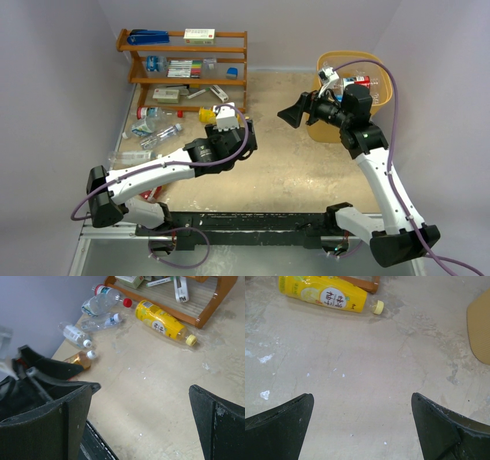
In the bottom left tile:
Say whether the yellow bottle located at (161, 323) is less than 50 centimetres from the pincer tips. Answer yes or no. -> Yes
